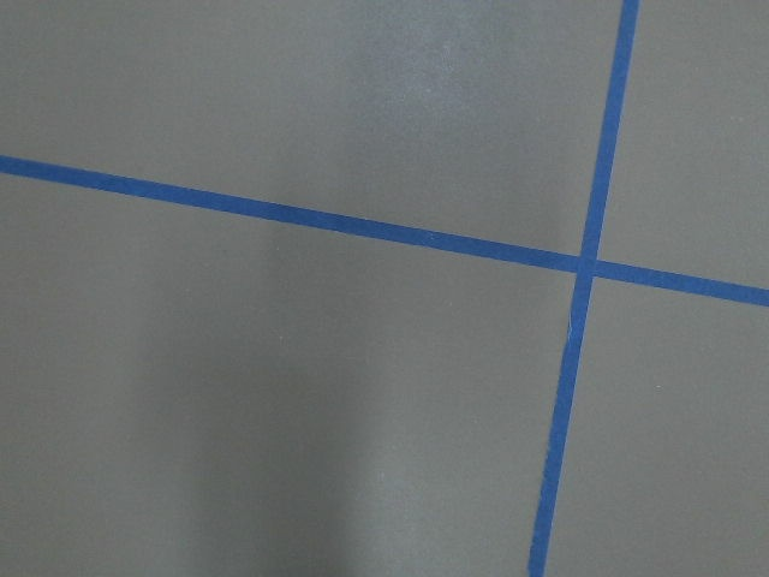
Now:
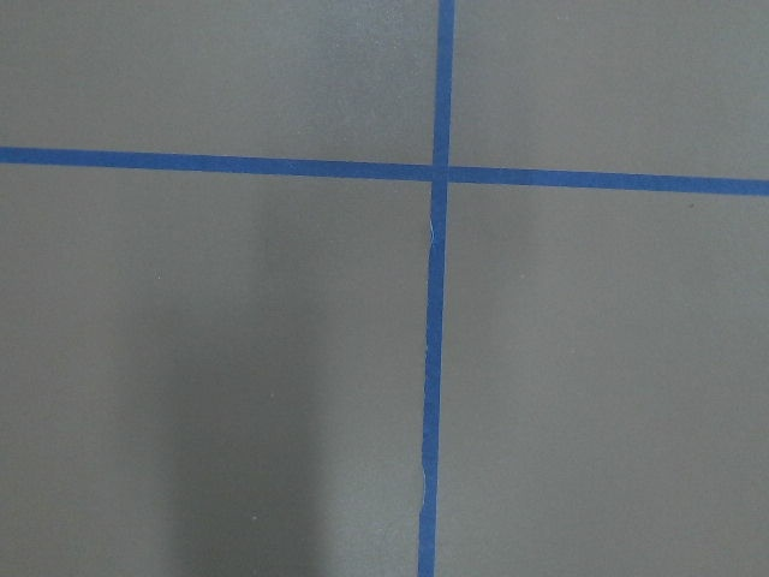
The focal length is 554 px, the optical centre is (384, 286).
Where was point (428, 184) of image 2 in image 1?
[572, 275]
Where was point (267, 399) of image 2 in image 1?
[376, 479]
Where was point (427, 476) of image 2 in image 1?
out of view
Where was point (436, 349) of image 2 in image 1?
[558, 450]
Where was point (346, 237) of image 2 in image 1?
[480, 320]
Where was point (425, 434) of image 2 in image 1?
[535, 538]
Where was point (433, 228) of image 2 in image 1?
[571, 323]
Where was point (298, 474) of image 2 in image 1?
[398, 561]
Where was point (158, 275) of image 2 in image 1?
[280, 335]
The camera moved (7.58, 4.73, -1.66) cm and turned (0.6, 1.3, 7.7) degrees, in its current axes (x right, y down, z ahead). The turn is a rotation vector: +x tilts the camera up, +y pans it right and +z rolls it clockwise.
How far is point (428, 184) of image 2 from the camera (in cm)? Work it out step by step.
In image 1: (572, 275)
Lens distortion: small
Corrected for the turn = (572, 275) rotated by (-0.6, -1.3, -7.7) degrees = (555, 257)
Shift in x = 555 - 428 = 127 px
Pixels from centre = 555 - 384 = 171 px
Depth = (focal length * move right - pixels from centre * move ahead) / shift = (554 * 7.58 - 171 * (-1.66)) / 127 = (4199.32 - (-283.86)) / 127 = 4483.18 / 127 = 35.3 cm
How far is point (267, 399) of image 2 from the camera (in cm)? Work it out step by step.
In image 1: (376, 479)
Lens distortion: small
Corrected for the turn = (376, 479) rotated by (-0.6, -1.3, -7.7) degrees = (390, 486)
Shift in x = 390 - 267 = 123 px
Pixels from centre = 390 - 384 = 6 px
Depth = (focal length * move right - pixels from centre * move ahead) / shift = (554 * 7.58 - 6 * (-1.66)) / 123 = (4199.32 - (-9.96)) / 123 = 4209.28 / 123 = 34.2 cm
